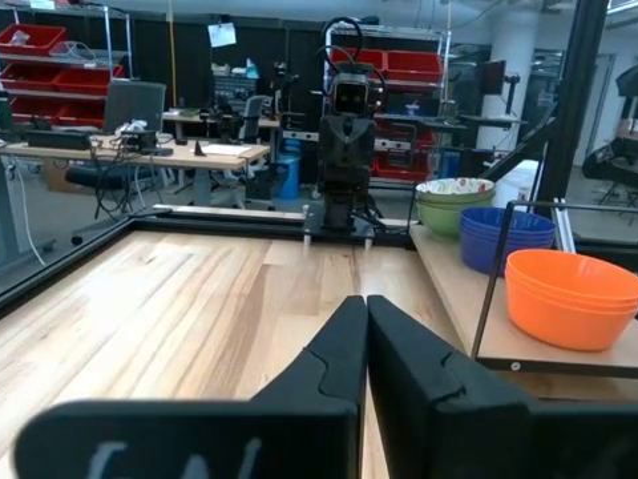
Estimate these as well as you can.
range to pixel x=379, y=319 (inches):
3.6
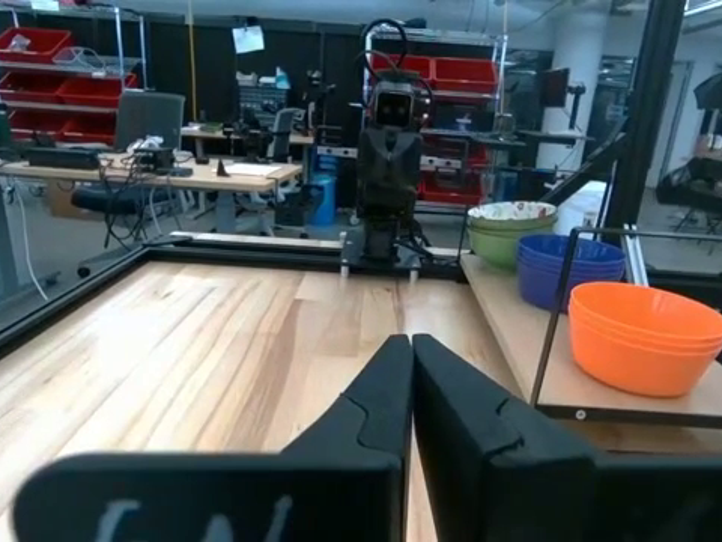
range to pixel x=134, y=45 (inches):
137.5
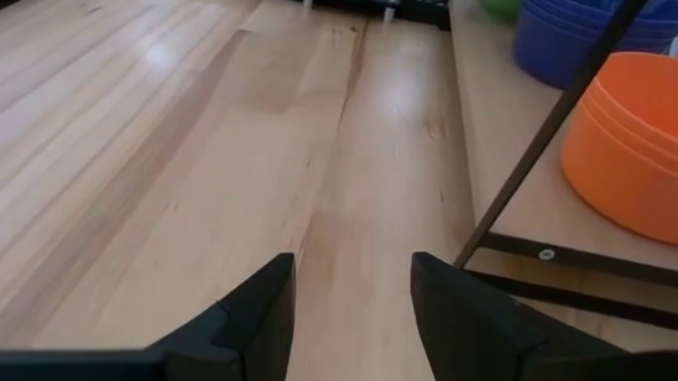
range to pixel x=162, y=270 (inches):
8.6
